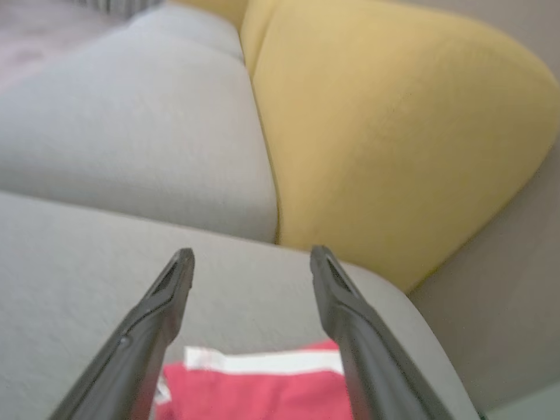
From the viewpoint of this photo, the red cloth at (253, 387) is 19.7 cm away.
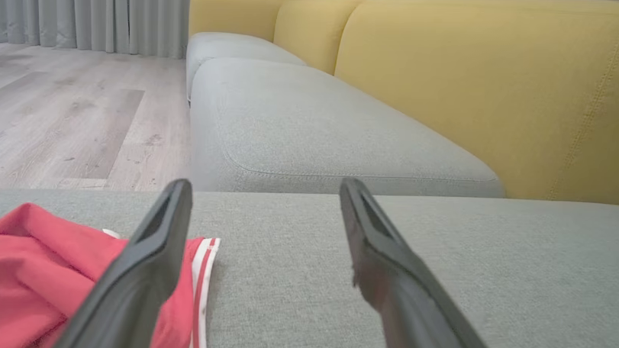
From the viewpoint of this photo, the yellow backrest at (524, 87) is 78.0 cm away.
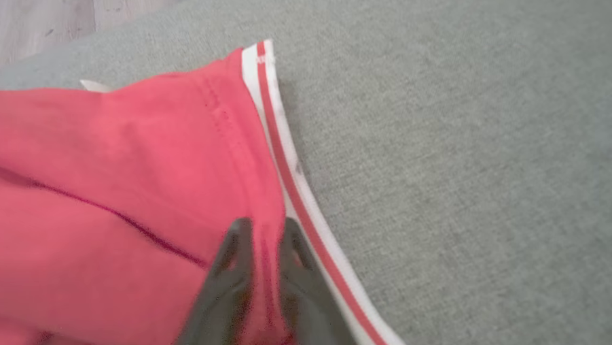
From the viewpoint of this photo, point (518, 47) is 16.7 cm away.
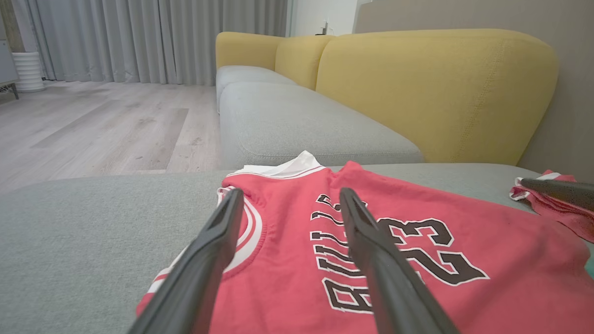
From the viewpoint of this photo, point (72, 13) is 257.8 cm away.
